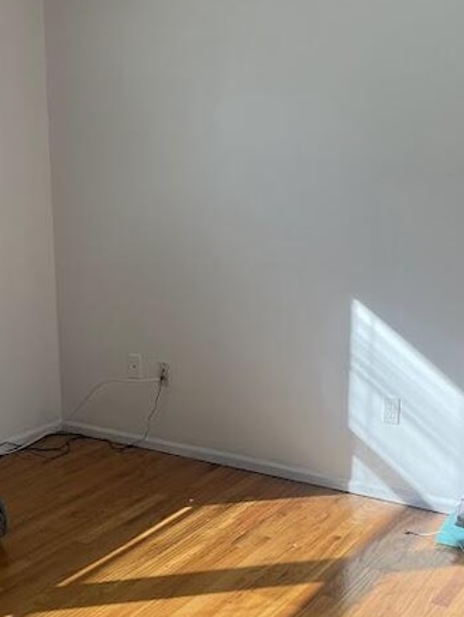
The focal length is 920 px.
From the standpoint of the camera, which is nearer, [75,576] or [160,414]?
[75,576]

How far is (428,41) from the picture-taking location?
3455 mm

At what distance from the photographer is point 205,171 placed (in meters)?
4.07

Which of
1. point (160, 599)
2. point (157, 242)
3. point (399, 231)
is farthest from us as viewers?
point (157, 242)

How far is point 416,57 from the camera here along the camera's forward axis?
137 inches

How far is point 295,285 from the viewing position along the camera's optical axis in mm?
3915

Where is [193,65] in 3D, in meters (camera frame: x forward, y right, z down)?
(4.02, -0.16, -1.04)

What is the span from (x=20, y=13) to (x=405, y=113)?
1.89 meters

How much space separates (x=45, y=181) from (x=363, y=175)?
5.47 feet

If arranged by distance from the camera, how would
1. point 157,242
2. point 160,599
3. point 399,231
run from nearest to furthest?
point 160,599 < point 399,231 < point 157,242

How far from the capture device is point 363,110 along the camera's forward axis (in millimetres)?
3626

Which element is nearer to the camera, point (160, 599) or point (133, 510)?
point (160, 599)

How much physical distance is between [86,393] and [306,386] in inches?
49.2

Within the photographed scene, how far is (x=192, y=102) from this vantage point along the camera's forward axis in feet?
13.3

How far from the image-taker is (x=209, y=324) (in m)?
4.19

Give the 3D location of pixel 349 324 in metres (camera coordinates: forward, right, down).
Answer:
(3.81, 0.49, 0.07)

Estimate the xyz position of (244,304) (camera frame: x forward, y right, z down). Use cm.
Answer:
(407, 6, -2)

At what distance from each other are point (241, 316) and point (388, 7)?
56.1 inches

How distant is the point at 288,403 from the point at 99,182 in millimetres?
1381

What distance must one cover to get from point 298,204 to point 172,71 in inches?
33.1

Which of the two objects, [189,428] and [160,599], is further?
[189,428]

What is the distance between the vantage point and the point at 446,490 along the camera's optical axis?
3686 mm

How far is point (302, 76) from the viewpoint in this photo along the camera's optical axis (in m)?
3.75
